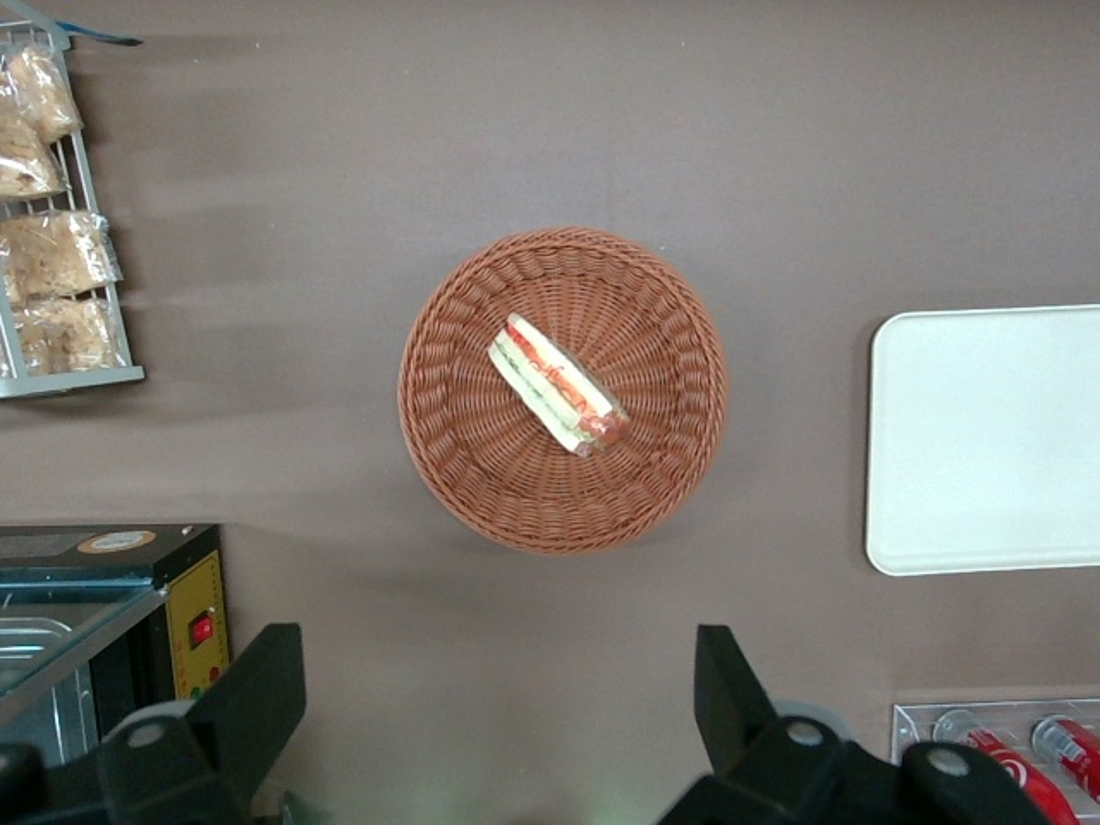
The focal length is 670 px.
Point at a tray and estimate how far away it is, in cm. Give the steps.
Position in the image: (983, 454)
Endpoints: (983, 310), (983, 569)
Size in the image = 569 − 310 = 259 px
Actual size ≈ 25.7 cm
Distance = focal length × actual size ÷ size in the image = 670 × 25.7 ÷ 259 = 66.5 cm
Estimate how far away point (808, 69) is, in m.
0.594
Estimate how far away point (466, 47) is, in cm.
58.4
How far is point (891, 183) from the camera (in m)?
0.610
